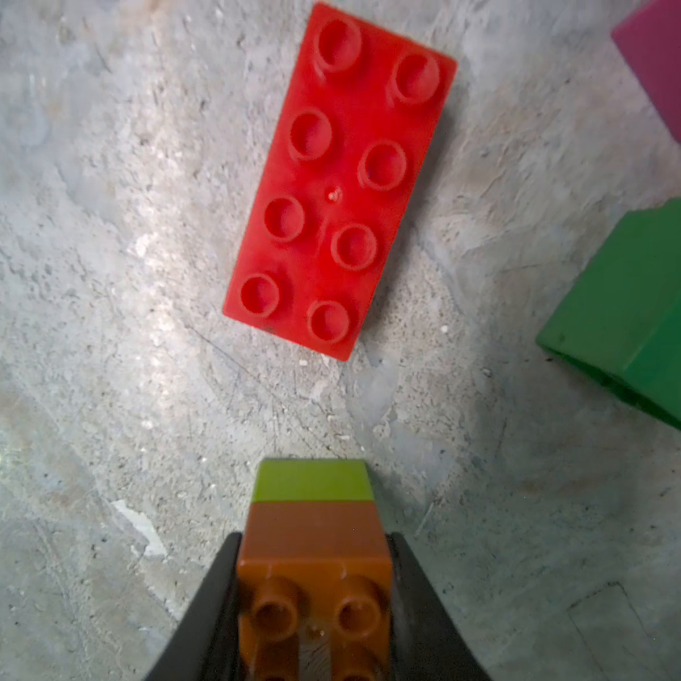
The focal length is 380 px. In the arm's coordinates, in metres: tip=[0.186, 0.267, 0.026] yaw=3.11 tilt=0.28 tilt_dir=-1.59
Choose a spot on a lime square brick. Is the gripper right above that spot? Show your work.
Lime square brick: pixel (291, 478)
Where the gripper would land: (309, 554)
Offset right in the picture ≈ -0.005 m
Offset up in the picture ≈ 0.013 m
Picture right, in the arm's axes = (cos(yaw), sin(yaw)) = (cos(3.11), sin(3.11)) = (-1.000, 0.032)
Picture up, in the arm's axes = (-sin(yaw), cos(yaw)) = (-0.032, -1.000)
Move = offset right × picture right + offset up × picture up = -0.005 × (-1.000, 0.032) + 0.013 × (-0.032, -1.000) = (0.005, -0.013) m
Target = tip + move = (0.186, 0.267) + (0.005, -0.013) = (0.191, 0.254) m
Length of the move = √(0.005² + (-0.013)²) = 0.014 m
Lined up (within 0.02 m)? 0.014 < 0.02, so yes
